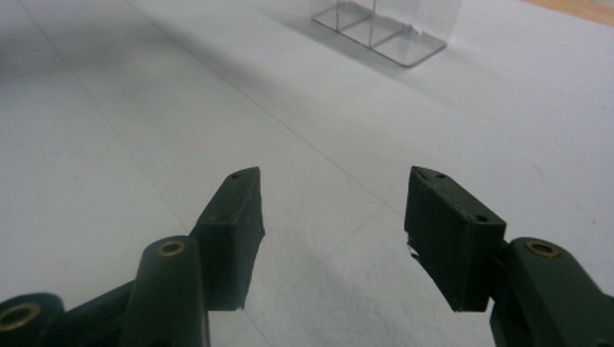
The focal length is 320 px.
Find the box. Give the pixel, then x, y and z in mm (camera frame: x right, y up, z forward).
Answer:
(375, 28), at (59, 123, 266)

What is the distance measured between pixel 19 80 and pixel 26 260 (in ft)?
0.635

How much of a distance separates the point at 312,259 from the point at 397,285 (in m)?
0.043

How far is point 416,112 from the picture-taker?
0.226m

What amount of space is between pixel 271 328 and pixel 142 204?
10.6cm

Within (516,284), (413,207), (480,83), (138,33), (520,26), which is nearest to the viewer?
(516,284)

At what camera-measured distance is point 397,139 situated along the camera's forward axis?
0.210m

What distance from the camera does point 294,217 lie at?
17.6 centimetres

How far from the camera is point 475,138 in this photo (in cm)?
20.7

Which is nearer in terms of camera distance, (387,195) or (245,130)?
(387,195)

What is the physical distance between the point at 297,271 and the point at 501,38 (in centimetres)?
28.0

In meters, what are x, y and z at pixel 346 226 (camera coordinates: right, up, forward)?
(0.022, -0.029, 0.171)

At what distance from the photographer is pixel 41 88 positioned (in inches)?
10.37

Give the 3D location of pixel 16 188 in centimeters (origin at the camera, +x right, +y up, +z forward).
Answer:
(-18.2, -1.0, 19.6)

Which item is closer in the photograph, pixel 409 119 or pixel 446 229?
pixel 446 229

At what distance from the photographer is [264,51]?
0.932 ft

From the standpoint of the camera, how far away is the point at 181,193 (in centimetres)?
18.9

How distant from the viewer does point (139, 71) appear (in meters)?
0.273
